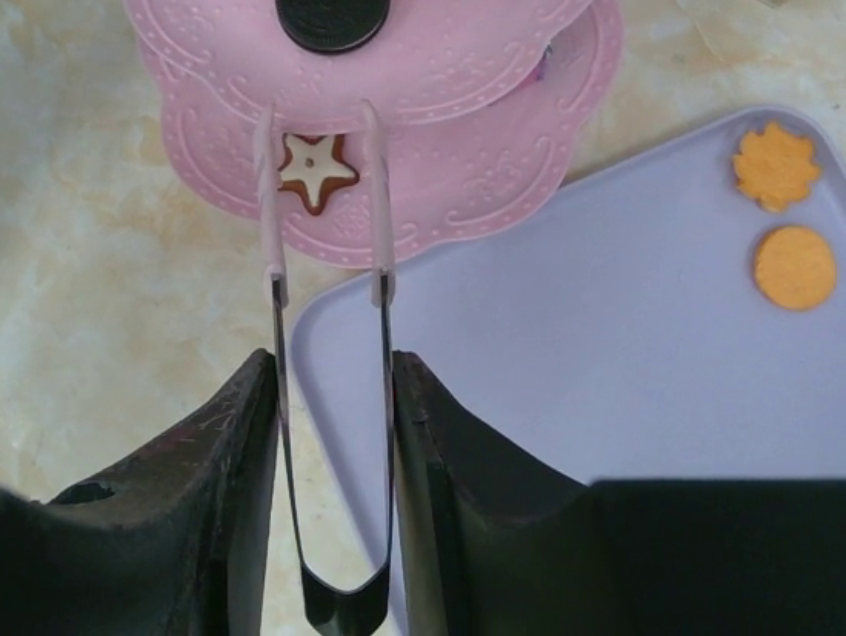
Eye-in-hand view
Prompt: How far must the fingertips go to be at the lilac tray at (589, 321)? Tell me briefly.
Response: The lilac tray lies roughly 24.2 centimeters from the fingertips.

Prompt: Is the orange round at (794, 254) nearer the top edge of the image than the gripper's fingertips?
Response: Yes.

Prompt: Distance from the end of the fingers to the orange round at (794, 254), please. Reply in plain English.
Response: Distance from the fingertips to the orange round at (794, 254): 30.3 centimeters.

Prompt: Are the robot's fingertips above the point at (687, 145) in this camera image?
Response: No.

